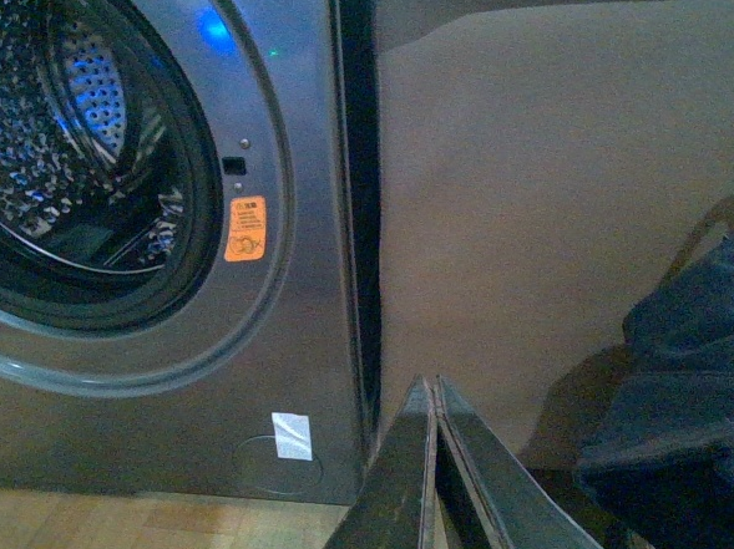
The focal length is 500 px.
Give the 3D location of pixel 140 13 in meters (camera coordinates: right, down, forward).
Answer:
(-0.164, -0.189, 0.358)

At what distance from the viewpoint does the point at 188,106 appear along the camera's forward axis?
0.392 m

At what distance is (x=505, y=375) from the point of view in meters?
0.519

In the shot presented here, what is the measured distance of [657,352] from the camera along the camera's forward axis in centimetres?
28.4

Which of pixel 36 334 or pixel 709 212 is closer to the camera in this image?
pixel 709 212

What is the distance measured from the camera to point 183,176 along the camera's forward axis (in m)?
0.425

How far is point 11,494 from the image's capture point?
2.369 ft

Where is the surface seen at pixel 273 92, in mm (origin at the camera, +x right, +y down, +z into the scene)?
(-70, -136, 371)

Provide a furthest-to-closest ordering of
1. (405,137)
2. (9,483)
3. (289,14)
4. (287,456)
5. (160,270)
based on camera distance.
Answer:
(9,483)
(287,456)
(160,270)
(405,137)
(289,14)

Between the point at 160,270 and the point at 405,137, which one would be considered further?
the point at 160,270

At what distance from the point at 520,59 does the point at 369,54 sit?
117 mm

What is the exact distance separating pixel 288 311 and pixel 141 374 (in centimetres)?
20.4

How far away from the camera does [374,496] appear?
2.62 inches

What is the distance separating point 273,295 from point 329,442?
20.7cm

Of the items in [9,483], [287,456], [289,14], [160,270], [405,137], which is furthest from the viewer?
[9,483]

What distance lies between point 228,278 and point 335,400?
177 millimetres

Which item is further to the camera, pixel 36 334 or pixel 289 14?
pixel 36 334

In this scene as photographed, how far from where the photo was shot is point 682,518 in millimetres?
234

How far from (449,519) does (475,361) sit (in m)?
0.445

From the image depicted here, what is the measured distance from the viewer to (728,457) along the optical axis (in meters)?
0.196

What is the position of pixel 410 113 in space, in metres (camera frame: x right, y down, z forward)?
(0.034, -0.126, 0.389)

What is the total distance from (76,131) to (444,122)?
701mm

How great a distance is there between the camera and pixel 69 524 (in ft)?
2.231
